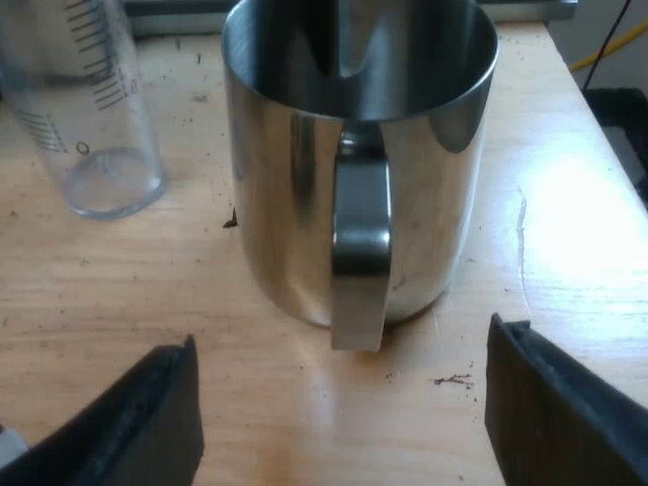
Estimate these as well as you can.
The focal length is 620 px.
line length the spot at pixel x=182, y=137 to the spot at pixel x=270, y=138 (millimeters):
132
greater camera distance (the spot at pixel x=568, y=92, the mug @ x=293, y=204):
spot at pixel x=568, y=92
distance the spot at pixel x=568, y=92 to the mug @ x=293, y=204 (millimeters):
189
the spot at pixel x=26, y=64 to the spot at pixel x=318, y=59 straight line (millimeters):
91
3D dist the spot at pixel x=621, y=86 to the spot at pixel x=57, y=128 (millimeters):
1293
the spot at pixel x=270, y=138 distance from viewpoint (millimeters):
158
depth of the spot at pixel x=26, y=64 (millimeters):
188
